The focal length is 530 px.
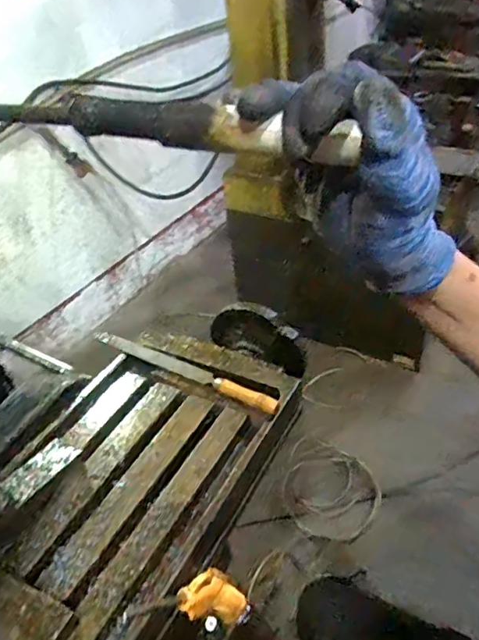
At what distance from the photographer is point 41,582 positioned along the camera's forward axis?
478 mm

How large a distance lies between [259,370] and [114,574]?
0.923ft

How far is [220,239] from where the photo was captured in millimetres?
2388

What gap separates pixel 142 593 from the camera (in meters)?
0.468

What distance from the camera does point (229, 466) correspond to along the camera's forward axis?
22.15 inches

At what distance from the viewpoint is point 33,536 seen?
51.5 cm

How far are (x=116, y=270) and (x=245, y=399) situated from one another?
5.725 ft

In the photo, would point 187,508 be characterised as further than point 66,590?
Yes

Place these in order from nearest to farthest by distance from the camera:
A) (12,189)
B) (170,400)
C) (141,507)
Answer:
1. (141,507)
2. (170,400)
3. (12,189)

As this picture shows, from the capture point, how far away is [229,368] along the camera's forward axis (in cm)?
66.5

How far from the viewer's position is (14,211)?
5.817 feet

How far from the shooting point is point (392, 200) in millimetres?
254

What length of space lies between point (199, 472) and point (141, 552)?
0.095 meters

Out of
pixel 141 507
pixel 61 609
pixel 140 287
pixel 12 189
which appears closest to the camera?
pixel 61 609

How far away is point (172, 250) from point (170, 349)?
1.860 meters

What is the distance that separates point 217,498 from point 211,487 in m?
0.013

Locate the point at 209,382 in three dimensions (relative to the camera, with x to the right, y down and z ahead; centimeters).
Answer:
(-3.5, 7.5, 63.7)

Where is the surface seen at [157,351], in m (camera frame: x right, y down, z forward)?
(-0.106, 0.042, 0.698)

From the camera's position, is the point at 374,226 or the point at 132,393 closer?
the point at 374,226

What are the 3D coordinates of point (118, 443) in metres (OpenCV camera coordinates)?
(-0.131, 0.136, 0.584)

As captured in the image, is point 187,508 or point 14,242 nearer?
point 187,508

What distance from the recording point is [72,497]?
0.545m

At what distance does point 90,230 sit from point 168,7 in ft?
2.774
